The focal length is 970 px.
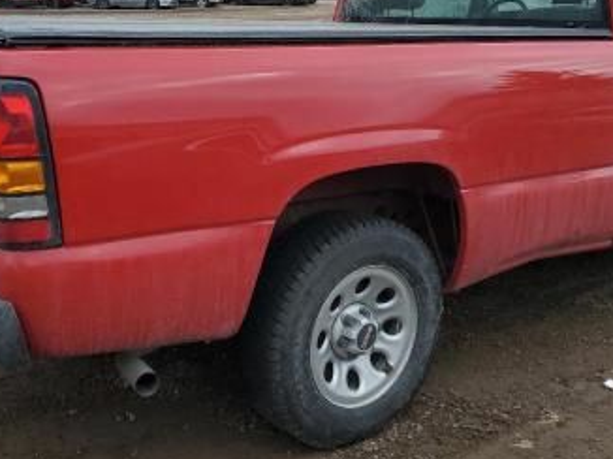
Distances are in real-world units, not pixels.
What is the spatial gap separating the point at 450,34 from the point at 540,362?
1557 mm

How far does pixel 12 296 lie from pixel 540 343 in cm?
263

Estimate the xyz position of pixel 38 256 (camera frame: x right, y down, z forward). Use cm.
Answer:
(-72, 7, 262)

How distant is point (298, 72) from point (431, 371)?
166 centimetres

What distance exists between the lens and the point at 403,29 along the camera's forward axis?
351 cm

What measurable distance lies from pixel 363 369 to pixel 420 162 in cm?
77

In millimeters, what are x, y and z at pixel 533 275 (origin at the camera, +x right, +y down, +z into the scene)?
(1256, 255, 5408)

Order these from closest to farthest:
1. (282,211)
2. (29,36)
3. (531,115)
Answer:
1. (29,36)
2. (282,211)
3. (531,115)

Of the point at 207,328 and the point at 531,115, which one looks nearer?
the point at 207,328

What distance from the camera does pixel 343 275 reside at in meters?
3.29

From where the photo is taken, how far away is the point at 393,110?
3.27 meters

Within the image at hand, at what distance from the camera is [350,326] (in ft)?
11.3

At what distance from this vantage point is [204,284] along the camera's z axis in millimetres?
2911

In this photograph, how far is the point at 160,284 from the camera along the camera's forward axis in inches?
111

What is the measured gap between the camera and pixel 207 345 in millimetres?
4394

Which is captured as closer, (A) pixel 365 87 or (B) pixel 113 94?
(B) pixel 113 94

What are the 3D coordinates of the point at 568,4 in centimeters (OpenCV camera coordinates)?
(117, -100, 434)

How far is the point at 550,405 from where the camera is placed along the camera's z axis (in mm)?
3831

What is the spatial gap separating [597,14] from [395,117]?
146 centimetres

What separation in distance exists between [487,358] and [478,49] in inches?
56.6

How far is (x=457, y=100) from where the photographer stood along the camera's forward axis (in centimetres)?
344

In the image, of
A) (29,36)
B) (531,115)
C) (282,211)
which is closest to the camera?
(29,36)

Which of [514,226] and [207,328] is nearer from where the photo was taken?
[207,328]
